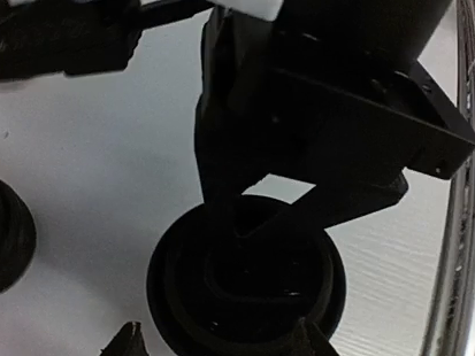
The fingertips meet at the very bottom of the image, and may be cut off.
### Current distance from fingertips to the lid at <244, 302> (centimetres)? No need to be exact.
5

